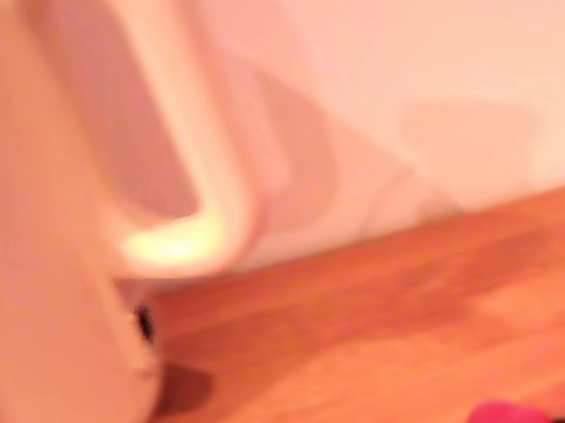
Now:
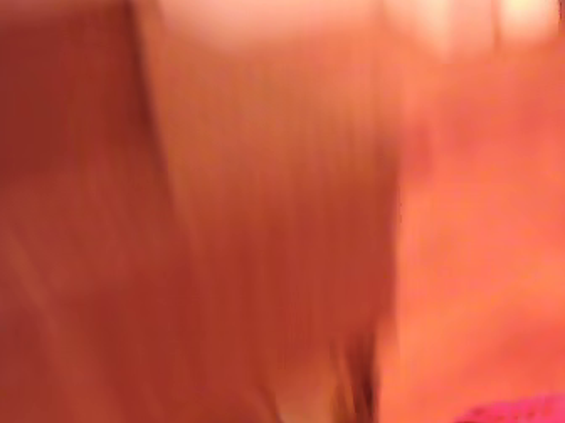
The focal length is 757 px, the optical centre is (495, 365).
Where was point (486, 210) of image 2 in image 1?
out of view
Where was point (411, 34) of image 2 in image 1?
out of view
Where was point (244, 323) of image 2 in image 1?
out of view
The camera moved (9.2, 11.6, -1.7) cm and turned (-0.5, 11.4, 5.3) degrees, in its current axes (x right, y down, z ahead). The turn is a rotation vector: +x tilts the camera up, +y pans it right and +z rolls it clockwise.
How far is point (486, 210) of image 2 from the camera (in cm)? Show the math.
Same point in image 1: out of view, so can't triangulate
Estimated depth ≈ 48.7 cm
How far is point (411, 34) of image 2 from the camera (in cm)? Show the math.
Same point in image 1: out of view, so can't triangulate
Estimated depth ≈ 65.9 cm
